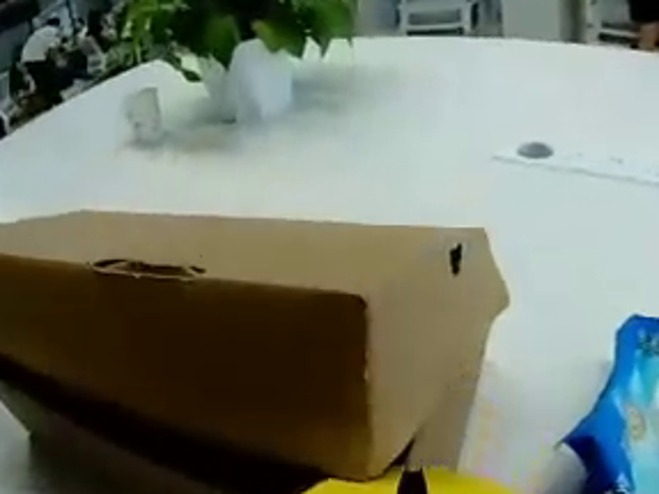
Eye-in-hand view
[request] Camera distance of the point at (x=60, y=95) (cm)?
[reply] Close to 460.0 cm.
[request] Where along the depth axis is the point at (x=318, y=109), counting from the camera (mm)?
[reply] About 733 mm from the camera.
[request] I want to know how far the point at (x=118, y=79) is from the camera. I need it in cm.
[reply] About 158.0 cm.
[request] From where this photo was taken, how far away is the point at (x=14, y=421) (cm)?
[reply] About 30.0 cm.
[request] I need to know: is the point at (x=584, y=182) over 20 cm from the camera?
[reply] yes
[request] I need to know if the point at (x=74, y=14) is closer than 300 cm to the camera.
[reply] no
